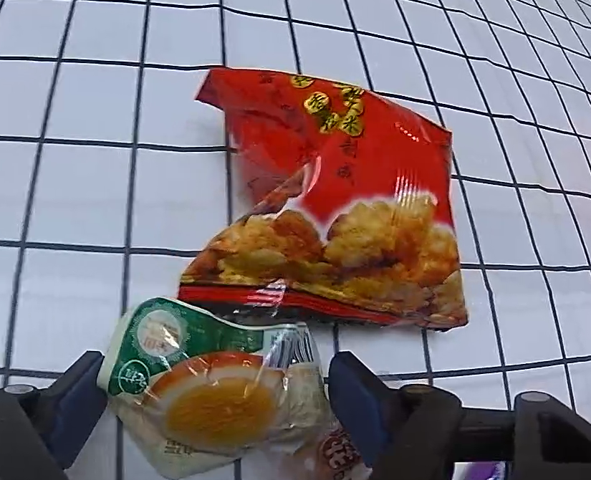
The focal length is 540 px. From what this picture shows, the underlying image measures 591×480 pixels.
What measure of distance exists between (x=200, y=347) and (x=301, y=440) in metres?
0.048

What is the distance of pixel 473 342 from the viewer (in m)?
0.213

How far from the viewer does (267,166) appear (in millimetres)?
174

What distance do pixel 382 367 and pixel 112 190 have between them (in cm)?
12.2

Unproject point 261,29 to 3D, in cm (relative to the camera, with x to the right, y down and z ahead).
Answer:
(-1.6, -10.9, 26.3)

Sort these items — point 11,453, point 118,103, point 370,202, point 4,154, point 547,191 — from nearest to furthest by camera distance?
point 11,453
point 370,202
point 4,154
point 118,103
point 547,191

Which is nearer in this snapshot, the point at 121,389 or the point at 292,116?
the point at 121,389

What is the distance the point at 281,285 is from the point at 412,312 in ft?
0.169

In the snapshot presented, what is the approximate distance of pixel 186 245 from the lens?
19.4 cm

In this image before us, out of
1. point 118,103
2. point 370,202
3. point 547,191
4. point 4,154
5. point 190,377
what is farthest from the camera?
point 547,191

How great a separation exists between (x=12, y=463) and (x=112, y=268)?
0.118 metres

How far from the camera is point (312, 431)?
0.148m

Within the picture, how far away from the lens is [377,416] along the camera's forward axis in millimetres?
110

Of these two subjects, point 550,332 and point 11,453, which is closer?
point 11,453

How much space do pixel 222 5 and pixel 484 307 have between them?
199mm

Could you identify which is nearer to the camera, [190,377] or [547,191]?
[190,377]

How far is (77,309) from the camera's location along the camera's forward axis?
0.170 m

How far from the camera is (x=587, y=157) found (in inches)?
12.03

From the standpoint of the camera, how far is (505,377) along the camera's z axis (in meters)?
0.210

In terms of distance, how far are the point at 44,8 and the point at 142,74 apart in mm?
69

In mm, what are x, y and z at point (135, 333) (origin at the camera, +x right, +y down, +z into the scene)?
(-40, 23, 128)

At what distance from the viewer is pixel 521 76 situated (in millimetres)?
322

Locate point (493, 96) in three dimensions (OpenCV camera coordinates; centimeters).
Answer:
(12.1, -8.5, 29.9)
